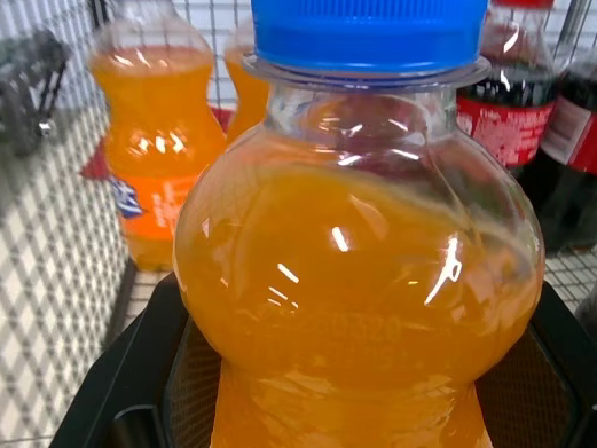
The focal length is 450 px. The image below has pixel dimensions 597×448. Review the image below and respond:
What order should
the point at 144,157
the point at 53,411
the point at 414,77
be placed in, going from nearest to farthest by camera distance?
1. the point at 414,77
2. the point at 53,411
3. the point at 144,157

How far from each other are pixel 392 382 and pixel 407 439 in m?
0.018

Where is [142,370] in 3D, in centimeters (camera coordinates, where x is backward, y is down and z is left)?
(-6.2, 2.0, 2.2)

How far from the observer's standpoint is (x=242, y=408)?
7.8 cm

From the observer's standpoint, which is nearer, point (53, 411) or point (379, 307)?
point (379, 307)

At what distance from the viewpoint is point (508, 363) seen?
7.1 cm

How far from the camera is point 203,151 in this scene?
23.1 centimetres

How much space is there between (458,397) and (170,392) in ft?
0.152

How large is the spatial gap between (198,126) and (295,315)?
185mm

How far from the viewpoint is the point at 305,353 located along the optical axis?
6.1 cm

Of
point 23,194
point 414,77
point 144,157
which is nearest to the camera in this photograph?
point 414,77

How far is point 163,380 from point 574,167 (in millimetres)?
261

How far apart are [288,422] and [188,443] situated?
0.053ft

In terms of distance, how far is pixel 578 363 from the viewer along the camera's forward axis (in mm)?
62

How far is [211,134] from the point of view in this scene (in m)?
0.233

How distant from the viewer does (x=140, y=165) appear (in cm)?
22.3

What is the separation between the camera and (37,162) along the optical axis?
381 millimetres

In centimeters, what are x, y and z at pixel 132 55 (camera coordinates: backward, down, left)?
(-20.6, -7.7, 7.6)

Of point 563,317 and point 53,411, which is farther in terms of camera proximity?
point 53,411

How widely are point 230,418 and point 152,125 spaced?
171 mm

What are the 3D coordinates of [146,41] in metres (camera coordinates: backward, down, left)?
(-0.208, -0.084, 0.070)

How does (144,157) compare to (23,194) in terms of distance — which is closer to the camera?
(144,157)

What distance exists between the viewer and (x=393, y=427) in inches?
2.79
